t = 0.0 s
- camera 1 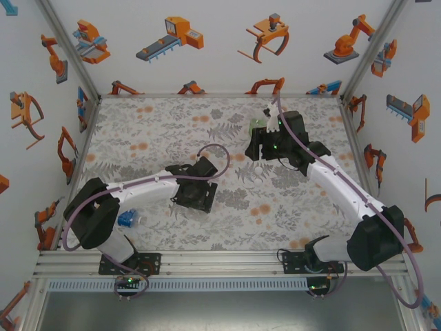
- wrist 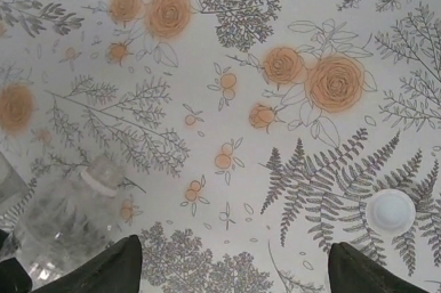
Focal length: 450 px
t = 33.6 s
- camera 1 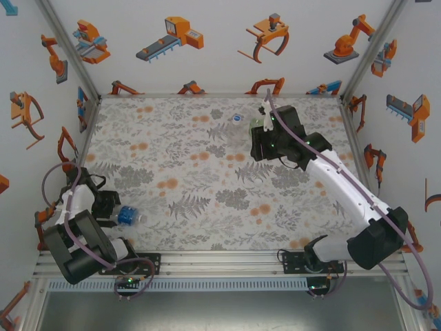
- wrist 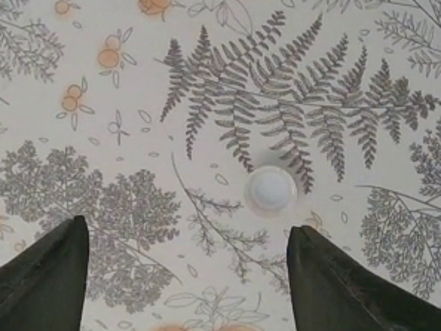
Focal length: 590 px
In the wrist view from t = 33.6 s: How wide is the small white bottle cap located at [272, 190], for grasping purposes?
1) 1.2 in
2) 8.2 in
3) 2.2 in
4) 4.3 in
1) 1.2 in

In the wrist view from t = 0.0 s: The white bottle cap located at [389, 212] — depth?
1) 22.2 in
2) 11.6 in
2) 11.6 in

